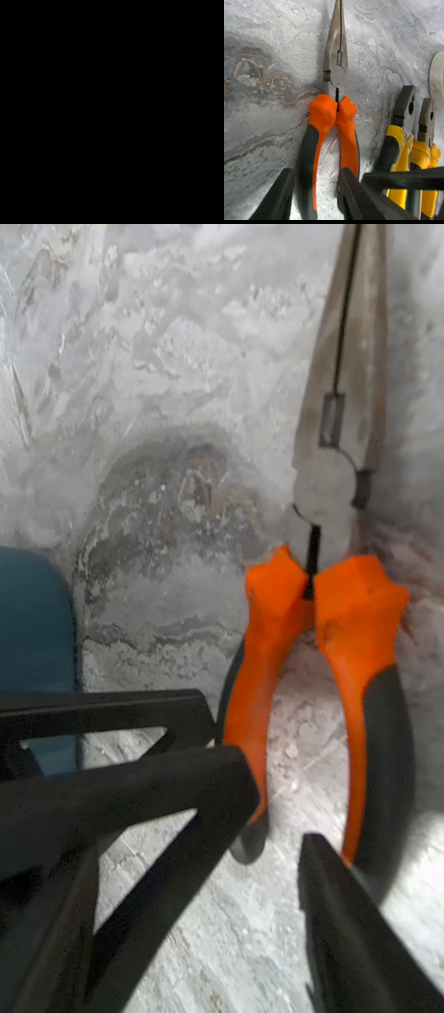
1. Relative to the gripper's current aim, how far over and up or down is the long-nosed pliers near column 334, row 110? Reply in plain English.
The alignment correction needed for the long-nosed pliers near column 334, row 110 in the gripper's frame is 1.3 centimeters right and 3.4 centimeters up.
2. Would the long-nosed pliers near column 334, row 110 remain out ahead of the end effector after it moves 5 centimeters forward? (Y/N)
N
